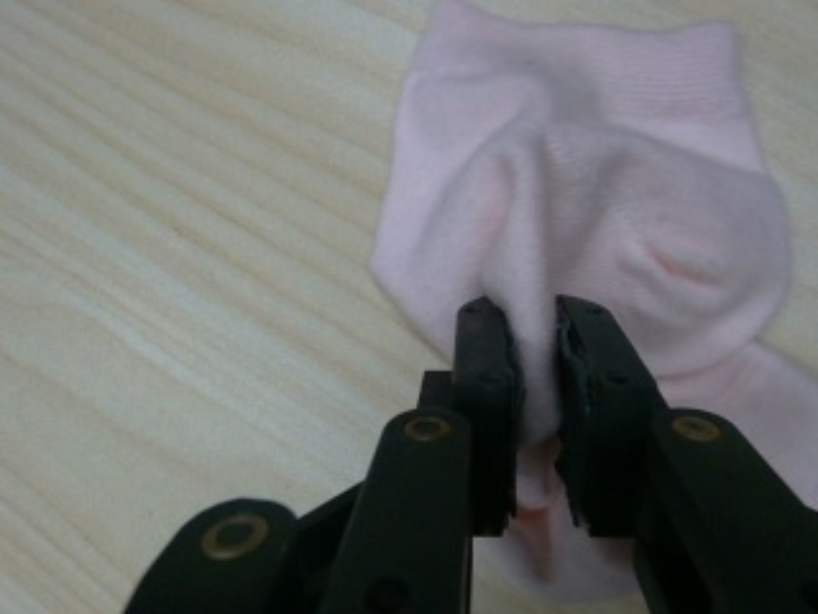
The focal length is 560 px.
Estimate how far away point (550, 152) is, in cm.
9.1
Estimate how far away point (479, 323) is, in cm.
8.8
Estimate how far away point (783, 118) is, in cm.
11.3
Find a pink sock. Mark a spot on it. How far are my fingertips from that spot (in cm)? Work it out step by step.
Where the fingertips would meet: at (523, 339), depth ≈ 11.2 cm
Pink sock: at (584, 188), depth ≈ 9.2 cm
Ahead = object depth − fingertip depth = 9.2 − 11.2 = -2.0 cm
Right of the fingertips ≈ 0.8 cm
Down from the fingertips ≈ -2.6 cm
Total distance = √(ahead² + right² + down²) = √((-2.0)² + 0.8² + (-2.6)²) = 3.4 cm
